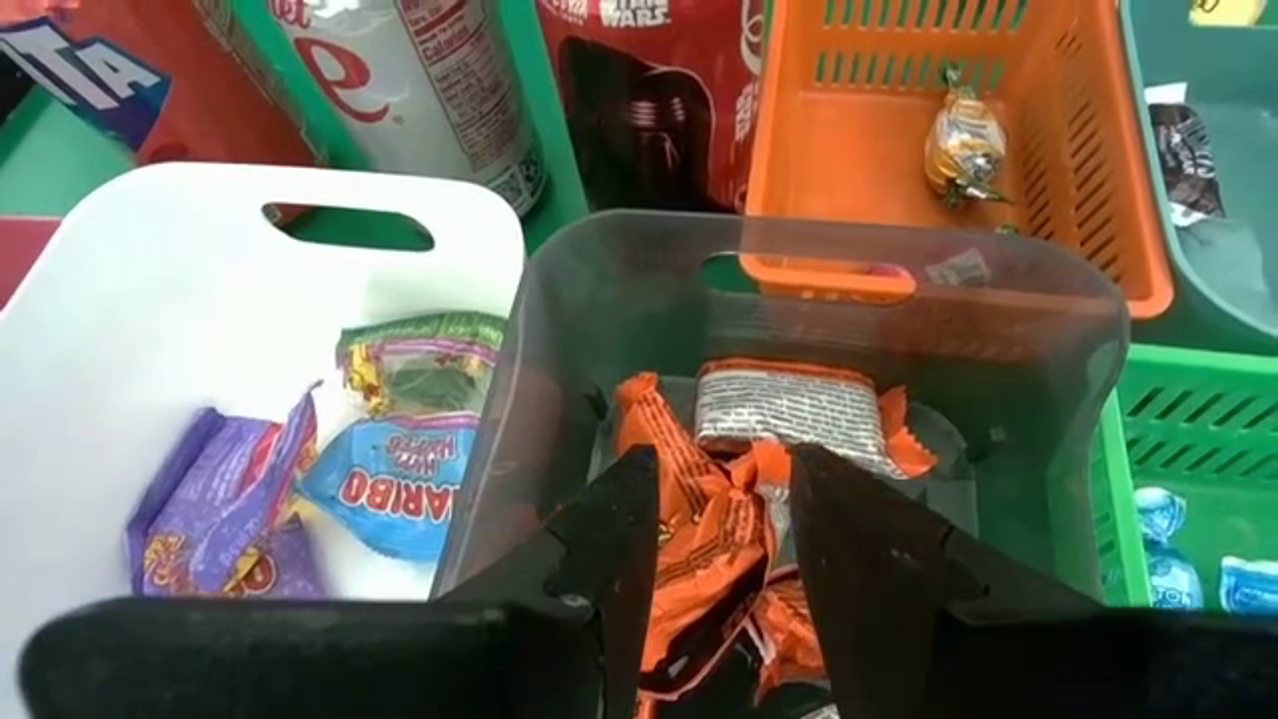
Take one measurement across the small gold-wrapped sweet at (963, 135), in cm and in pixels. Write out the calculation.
True size ≈ 2.8 cm
Edge pixels: (929, 135), (1003, 135)
Apparent size = 1003 - 929 = 74 px
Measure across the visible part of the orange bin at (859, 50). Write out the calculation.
True size ≈ 11.1 cm
Edge pixels: (755, 158), (1143, 158)
Apparent size = 1143 - 755 = 388 px
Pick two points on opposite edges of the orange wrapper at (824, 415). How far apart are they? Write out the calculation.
True size ≈ 6.3 cm
Edge pixels: (698, 396), (907, 429)
Apparent size = sqrt((907 - 698)^2 + (429 - 396)^2) = 212 px
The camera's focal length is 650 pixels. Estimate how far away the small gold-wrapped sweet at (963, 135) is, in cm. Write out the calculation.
Distance from the camera = focal length * true size / apparent size = 650 * 2.8 / 74 = 24.6 cm
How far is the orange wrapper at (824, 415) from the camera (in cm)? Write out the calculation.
Distance from the camera = focal length * true size / apparent size = 650 * 6.3 / 212 = 19.3 cm
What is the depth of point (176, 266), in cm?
20.4
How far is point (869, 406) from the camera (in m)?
0.197
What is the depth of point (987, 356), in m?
0.181
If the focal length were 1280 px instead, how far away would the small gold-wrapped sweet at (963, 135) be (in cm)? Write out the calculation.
Distance from the camera = focal length * true size / apparent size = 1280 * 2.8 / 74 = 48.4 cm
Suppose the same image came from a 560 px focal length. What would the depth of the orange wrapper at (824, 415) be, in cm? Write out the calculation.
Distance from the camera = focal length * true size / apparent size = 560 * 6.3 / 212 = 16.6 cm
